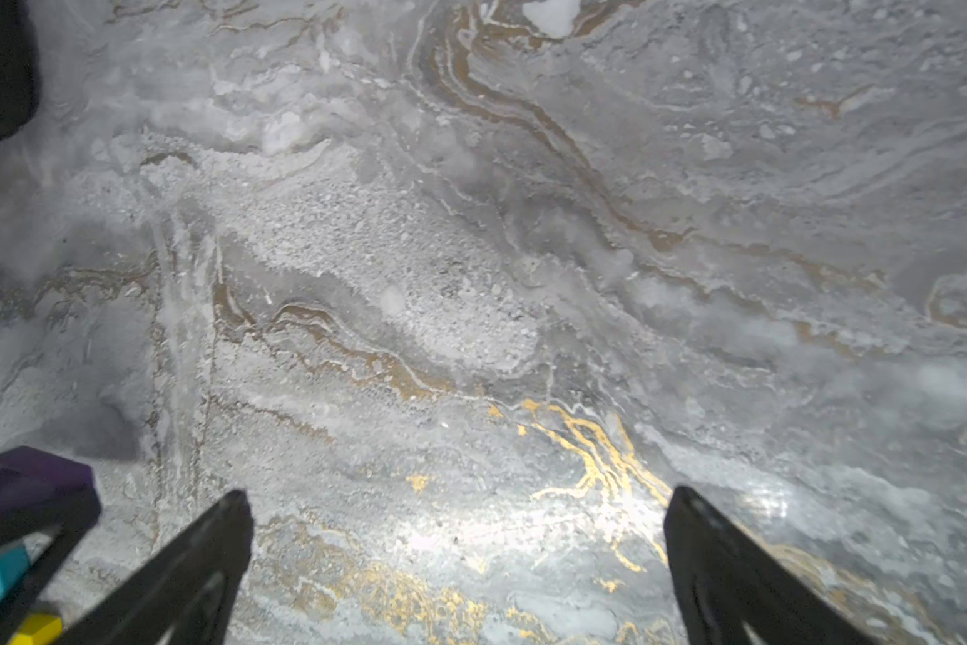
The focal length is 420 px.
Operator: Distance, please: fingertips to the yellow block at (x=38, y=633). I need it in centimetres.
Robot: approximately 33.0 cm
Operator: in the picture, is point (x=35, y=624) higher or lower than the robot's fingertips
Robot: lower
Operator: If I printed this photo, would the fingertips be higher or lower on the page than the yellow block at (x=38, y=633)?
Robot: higher
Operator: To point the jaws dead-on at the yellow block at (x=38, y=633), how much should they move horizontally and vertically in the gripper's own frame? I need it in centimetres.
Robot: 25.2 cm to the left, then 20.1 cm down
